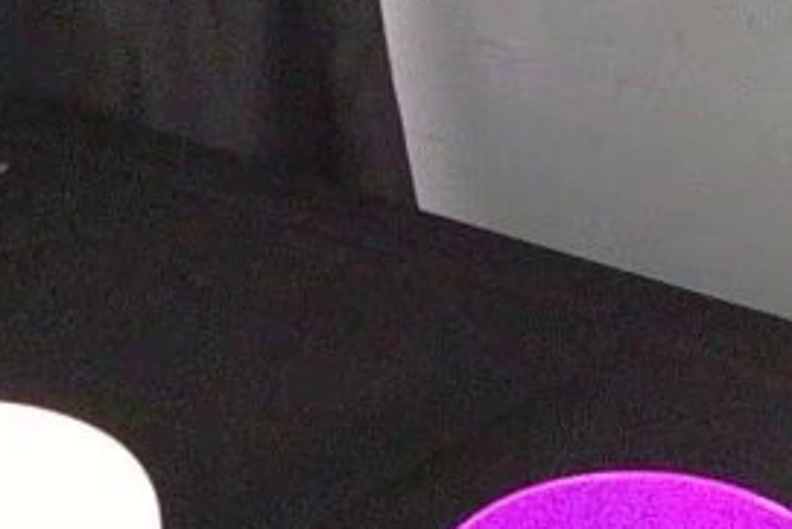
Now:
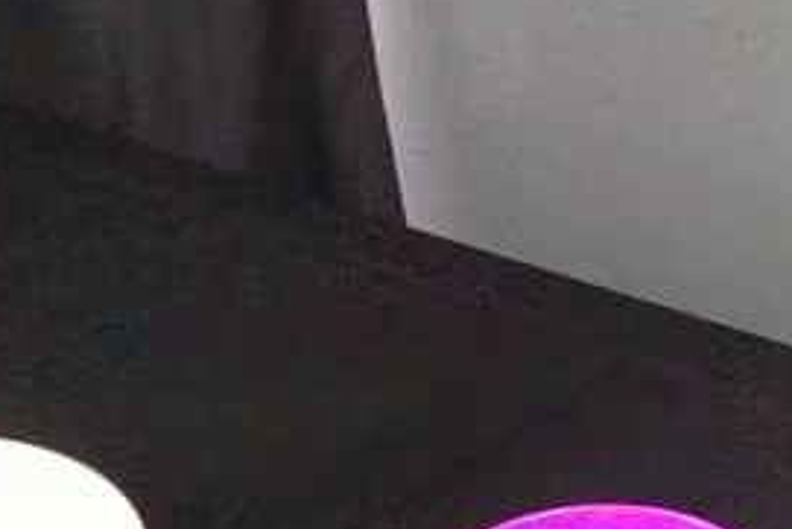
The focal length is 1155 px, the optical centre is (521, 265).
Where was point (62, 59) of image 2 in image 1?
[75, 47]
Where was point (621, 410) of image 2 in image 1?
[628, 385]
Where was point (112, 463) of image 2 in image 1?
[123, 432]
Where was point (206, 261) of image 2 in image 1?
[216, 242]
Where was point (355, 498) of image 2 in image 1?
[363, 471]
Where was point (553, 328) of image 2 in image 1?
[562, 306]
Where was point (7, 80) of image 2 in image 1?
[20, 68]
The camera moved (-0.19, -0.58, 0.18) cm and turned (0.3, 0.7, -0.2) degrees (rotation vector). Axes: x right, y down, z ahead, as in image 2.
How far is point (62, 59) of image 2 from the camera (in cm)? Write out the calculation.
Match in image 1: (75, 47)
Lens distortion: small
Without the rotation = (75, 47) rotated by (-0.3, -0.7, 0.2) degrees = (60, 51)
Shift in y = 51 - 59 = -8 px, too small to triangulate
Depth by eye ~ 85.7 cm
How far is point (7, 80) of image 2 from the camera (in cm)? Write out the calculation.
Match in image 1: (20, 68)
Lens distortion: small
Without the rotation = (20, 68) rotated by (-0.3, -0.7, 0.2) degrees = (4, 71)
Shift in y = 71 - 80 = -9 px, too small to triangulate
Depth by eye ~ 83.7 cm
